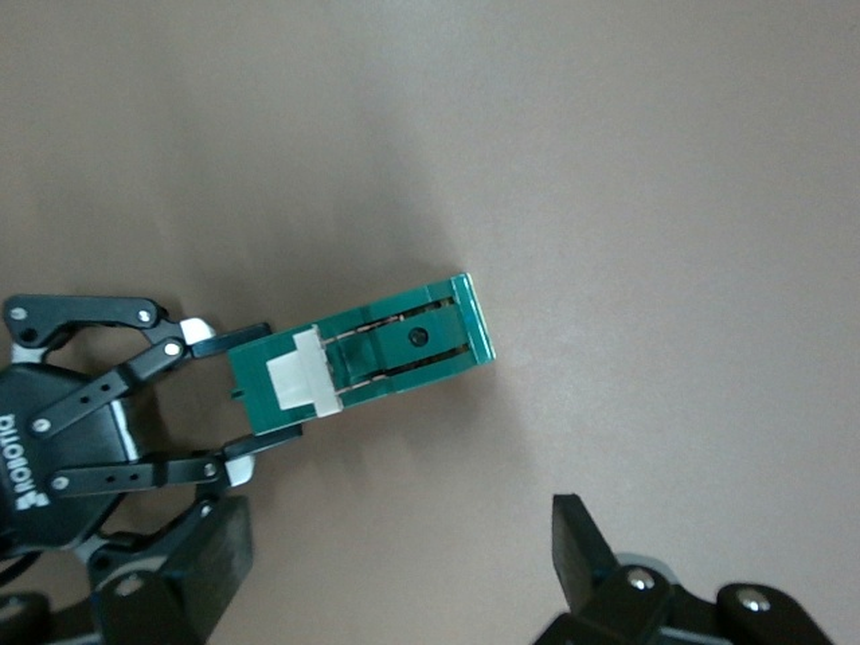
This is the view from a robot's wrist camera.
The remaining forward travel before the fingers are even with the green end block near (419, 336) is 0.070 meters.
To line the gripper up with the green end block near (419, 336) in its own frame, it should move 0.006 meters right and 0.047 meters up.
